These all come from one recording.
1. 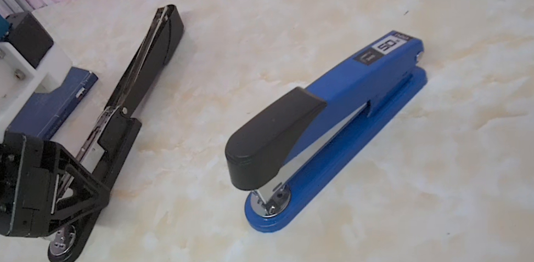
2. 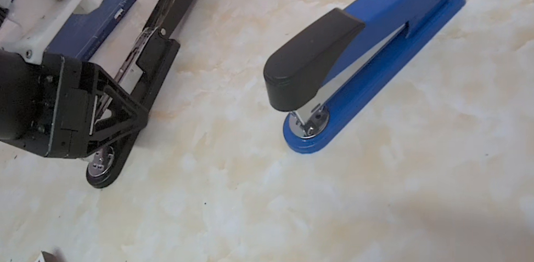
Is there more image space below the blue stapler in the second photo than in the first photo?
Yes.
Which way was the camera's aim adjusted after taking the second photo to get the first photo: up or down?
Up.
